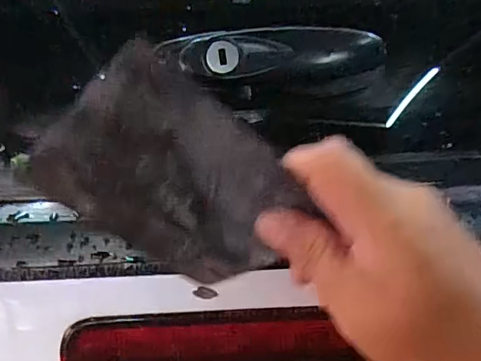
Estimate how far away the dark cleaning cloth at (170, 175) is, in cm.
23.2
